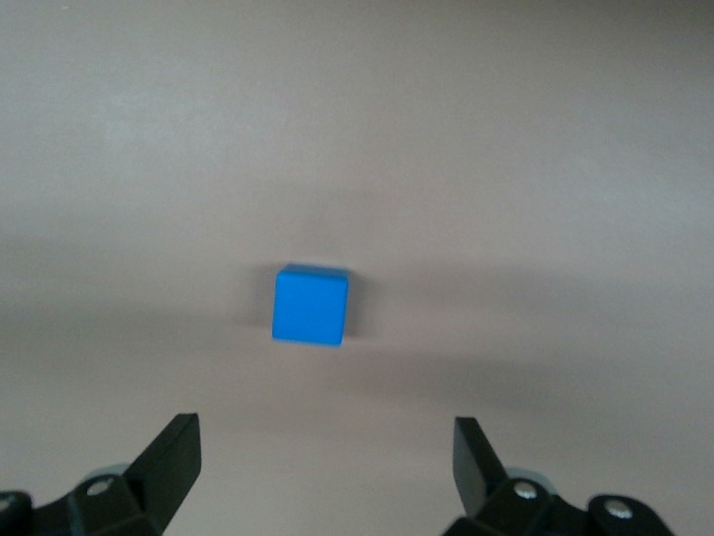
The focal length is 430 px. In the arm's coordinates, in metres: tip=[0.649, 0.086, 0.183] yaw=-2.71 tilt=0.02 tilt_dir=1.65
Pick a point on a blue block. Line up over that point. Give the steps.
Blue block: pixel (310, 305)
Going straight down, the gripper lands at: (344, 326)
Error right in the picture: about -0.022 m
Error up in the picture: about 0.016 m
Picture right, in the arm's axes = (cos(yaw), sin(yaw)) = (cos(-2.71), sin(-2.71)) = (-0.908, -0.418)
Picture up, in the arm's axes = (-sin(yaw), cos(yaw)) = (0.418, -0.908)
Move = error right * picture right + error up * picture up = -0.022 * (-0.908, -0.418) + 0.016 * (0.418, -0.908) = (0.027, -0.005) m
Target = tip + move = (0.649, 0.086) + (0.027, -0.005) = (0.676, 0.081) m
Length of the move = sqrt(0.027^2 + (-0.005)^2) = 0.027 m
Lined up before the move (within 0.02 m)? 0.027 >= 0.02, so no
